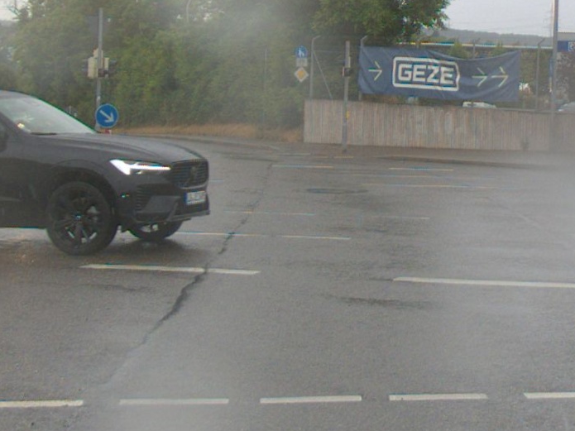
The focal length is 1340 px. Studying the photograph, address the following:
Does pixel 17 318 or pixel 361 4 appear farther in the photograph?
pixel 361 4

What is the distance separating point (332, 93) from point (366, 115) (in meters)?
3.84

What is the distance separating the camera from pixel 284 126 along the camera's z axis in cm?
5427

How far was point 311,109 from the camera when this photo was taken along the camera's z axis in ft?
154

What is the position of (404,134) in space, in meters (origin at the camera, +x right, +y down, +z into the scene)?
(3.83, -2.50, 43.61)

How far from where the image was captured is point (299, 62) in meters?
47.5

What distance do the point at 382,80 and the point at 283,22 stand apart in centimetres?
1495

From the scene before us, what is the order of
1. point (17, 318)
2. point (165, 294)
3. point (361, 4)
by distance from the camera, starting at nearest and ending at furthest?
point (17, 318) < point (165, 294) < point (361, 4)

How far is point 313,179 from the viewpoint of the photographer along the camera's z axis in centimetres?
2692

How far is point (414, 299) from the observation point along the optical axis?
1066 cm

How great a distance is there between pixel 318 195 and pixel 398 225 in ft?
17.6

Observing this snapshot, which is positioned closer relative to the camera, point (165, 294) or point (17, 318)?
point (17, 318)

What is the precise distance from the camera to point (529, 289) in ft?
36.1

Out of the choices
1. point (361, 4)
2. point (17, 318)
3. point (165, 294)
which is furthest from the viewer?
point (361, 4)

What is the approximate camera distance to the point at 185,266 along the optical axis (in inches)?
498

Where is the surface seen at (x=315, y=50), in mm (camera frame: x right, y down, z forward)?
(1061, -6097, 51610)

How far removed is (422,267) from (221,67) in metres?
59.0

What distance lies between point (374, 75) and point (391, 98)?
4.52 metres

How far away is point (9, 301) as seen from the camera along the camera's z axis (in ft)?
35.1

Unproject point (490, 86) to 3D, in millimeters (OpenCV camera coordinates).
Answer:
(6259, -3780, 40880)

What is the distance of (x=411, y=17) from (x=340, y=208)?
30.1m

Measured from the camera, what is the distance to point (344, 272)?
12.2 meters
